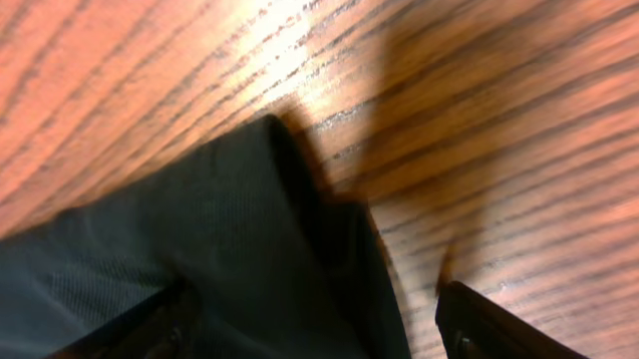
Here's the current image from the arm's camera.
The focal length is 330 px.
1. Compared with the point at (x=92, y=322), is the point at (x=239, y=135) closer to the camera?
Yes.
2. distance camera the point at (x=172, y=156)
9.6 centimetres.
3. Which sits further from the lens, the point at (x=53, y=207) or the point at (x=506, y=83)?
The point at (x=53, y=207).
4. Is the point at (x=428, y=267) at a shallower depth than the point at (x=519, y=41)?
No.
